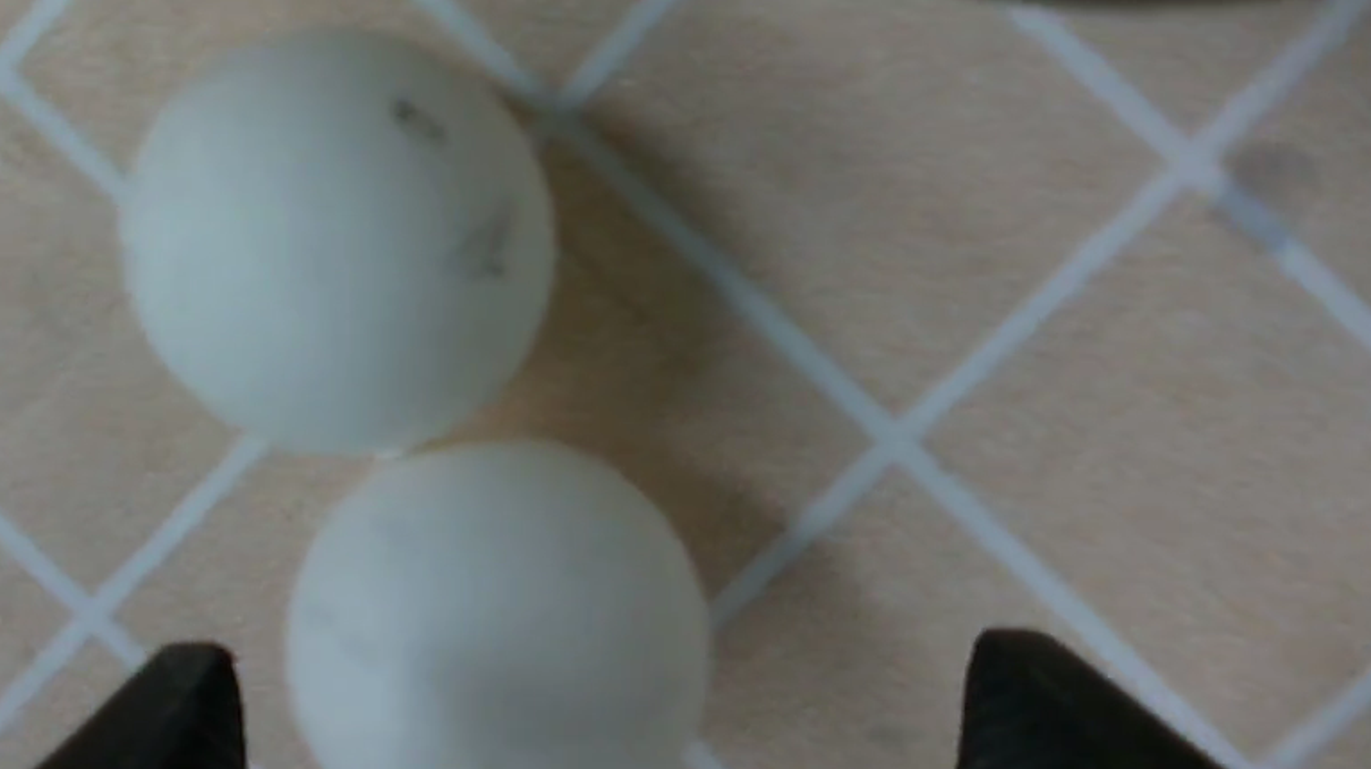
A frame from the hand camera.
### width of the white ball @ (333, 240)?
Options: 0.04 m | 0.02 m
0.04 m

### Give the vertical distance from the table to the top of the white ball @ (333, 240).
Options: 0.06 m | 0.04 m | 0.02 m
0.04 m

